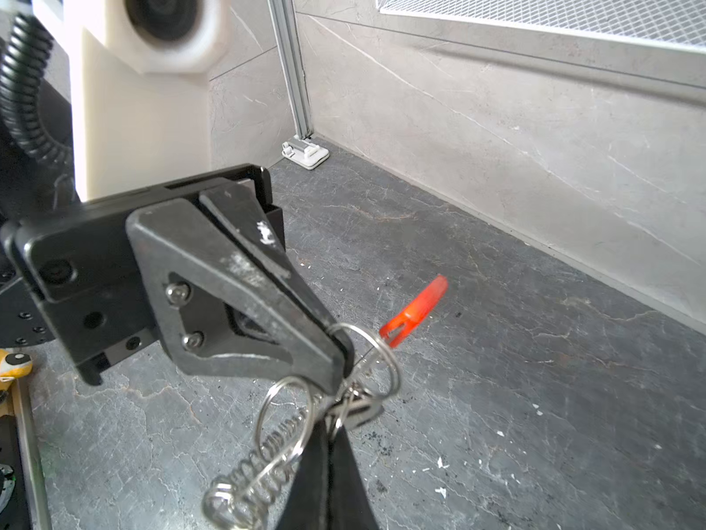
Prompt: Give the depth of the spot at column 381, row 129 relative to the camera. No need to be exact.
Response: The camera sees the spot at column 381, row 129 at a depth of 61 centimeters.

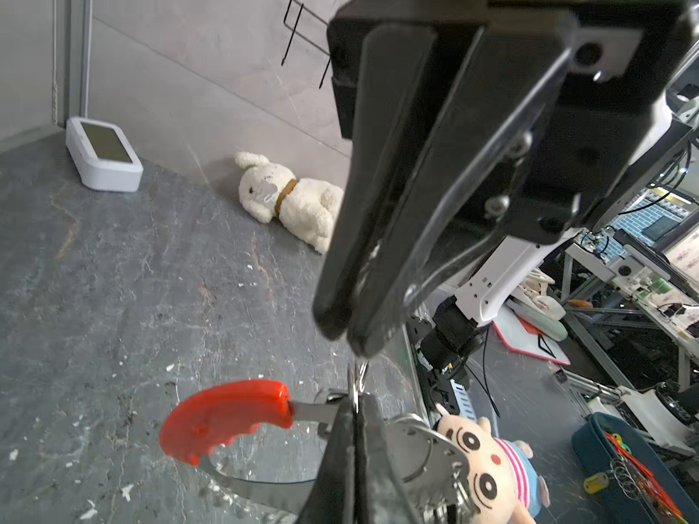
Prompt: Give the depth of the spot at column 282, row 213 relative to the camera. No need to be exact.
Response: The camera sees the spot at column 282, row 213 at a depth of 63 centimeters.

